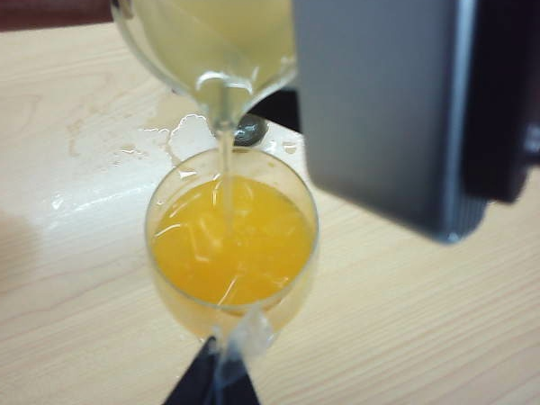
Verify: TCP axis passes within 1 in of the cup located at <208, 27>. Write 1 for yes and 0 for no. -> 0
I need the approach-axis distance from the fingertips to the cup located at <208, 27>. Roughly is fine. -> Approx. 0.07 m.
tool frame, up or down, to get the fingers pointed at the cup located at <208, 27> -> Up.
